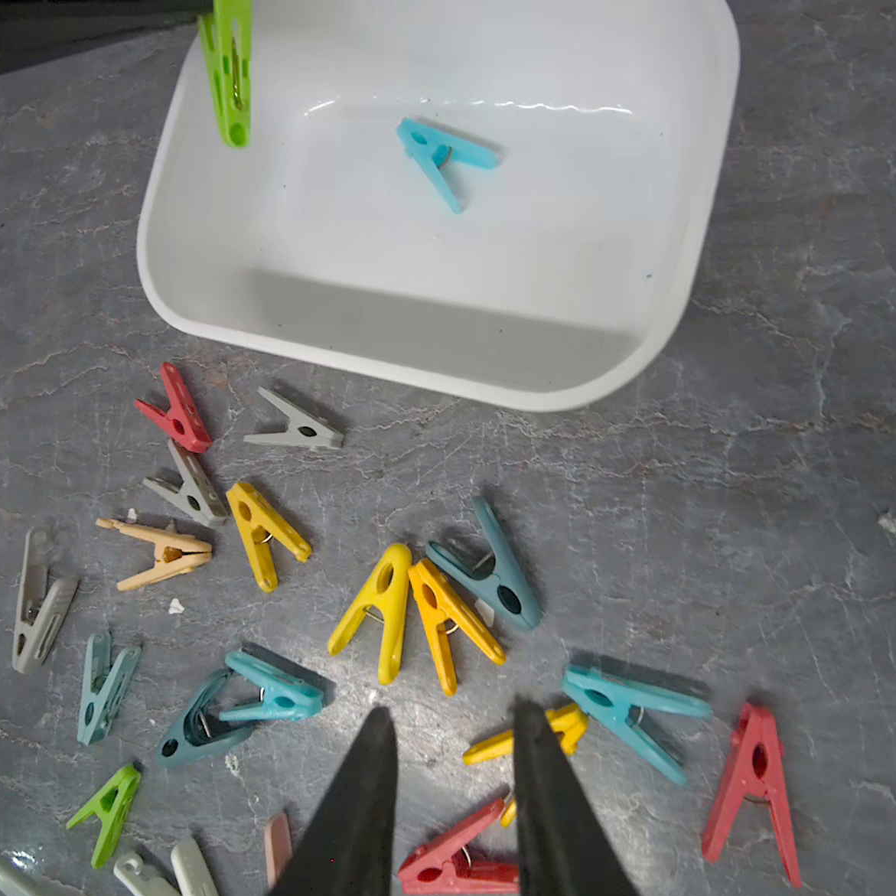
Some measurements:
Q: Does the left half of the photo contain more or less of the red clothespin @ x=757, y=757 than the right half?
A: less
Q: To pass between the red clothespin @ x=757, y=757 and the light blue clothespin @ x=430, y=144 without going around either, which side of the light blue clothespin @ x=430, y=144 should the fingers skim past, right or left?
A: right
Q: Sweeping a ruler's edge top-to-bottom across the picture, which object does it meet first, the yellow clothespin @ x=384, y=591 or the light blue clothespin @ x=430, y=144?
A: the light blue clothespin
